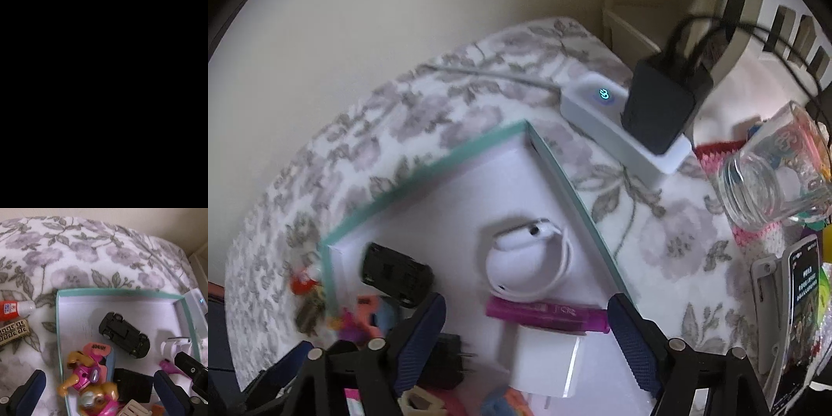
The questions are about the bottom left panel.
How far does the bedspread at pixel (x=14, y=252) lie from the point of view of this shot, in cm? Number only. 20.1
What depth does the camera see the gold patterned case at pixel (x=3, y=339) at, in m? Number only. 0.136
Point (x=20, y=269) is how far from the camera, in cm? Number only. 19.2
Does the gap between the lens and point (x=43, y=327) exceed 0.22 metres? No
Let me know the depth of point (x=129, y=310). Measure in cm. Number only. 21.6
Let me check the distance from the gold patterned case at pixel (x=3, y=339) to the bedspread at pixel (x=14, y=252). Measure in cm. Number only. 16.5
